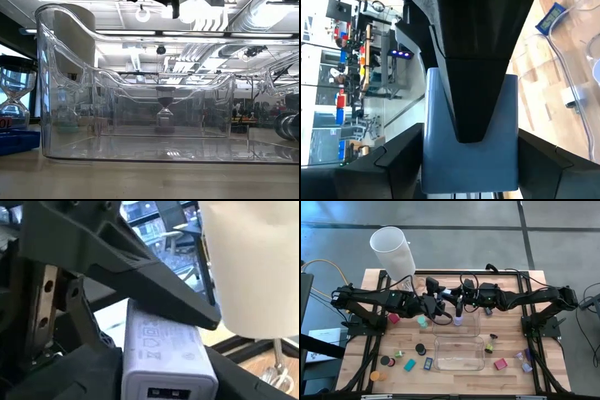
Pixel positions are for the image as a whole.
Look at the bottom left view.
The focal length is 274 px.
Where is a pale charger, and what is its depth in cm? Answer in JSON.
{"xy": [161, 340], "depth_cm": 8.8}
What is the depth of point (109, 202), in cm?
11.0
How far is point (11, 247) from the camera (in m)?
0.117
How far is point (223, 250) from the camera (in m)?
0.359
